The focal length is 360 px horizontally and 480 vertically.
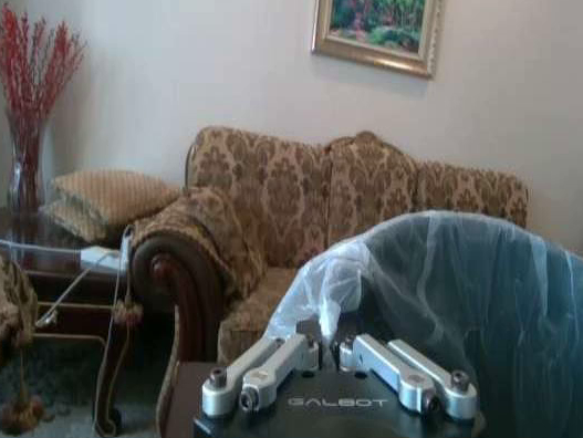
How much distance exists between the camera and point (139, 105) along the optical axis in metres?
2.070

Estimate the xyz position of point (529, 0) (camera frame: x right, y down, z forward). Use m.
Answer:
(1.625, -1.120, 2.351)

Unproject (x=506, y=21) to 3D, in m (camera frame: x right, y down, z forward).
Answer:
(1.453, -1.003, 2.340)

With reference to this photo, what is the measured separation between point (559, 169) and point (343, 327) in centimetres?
300.5

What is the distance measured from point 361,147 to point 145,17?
1.329 metres

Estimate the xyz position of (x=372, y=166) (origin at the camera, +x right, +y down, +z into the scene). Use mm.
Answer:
(461, -226, 2027)

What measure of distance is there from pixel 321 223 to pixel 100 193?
3.514ft

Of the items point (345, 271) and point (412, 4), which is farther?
point (412, 4)

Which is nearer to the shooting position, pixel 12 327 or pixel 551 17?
pixel 12 327

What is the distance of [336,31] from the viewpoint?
217.2cm

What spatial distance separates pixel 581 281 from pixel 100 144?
7.365ft

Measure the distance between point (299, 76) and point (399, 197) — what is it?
81.3 centimetres

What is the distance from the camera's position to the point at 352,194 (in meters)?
1.998

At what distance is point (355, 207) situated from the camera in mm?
1996

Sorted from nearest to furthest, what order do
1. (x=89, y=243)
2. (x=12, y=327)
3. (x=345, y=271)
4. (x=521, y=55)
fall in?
(x=345, y=271) < (x=12, y=327) < (x=89, y=243) < (x=521, y=55)

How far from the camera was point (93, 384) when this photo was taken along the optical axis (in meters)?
1.638

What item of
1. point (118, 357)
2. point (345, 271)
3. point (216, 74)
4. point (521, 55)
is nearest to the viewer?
point (345, 271)

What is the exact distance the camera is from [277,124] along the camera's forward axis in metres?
2.195

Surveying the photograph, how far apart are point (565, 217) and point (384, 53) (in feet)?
5.530

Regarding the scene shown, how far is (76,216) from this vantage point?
1.650m

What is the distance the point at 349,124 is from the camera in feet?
7.417

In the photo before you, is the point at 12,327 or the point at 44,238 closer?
the point at 12,327

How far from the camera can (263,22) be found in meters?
2.117
